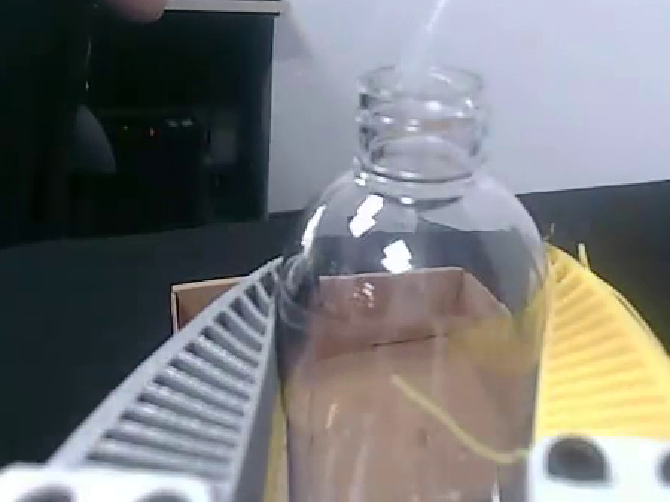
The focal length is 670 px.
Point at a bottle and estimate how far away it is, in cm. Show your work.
Pixel: (413, 285)
Edge pixels: (279, 287), (547, 287)
Apparent size = 547 − 279 = 268 px
True size ≈ 4.3 cm
Depth = focal length × true size / apparent size = 670 × 4.3 / 268 = 10.8 cm
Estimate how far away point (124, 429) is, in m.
0.083
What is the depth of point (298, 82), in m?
1.564
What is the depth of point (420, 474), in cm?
10.3
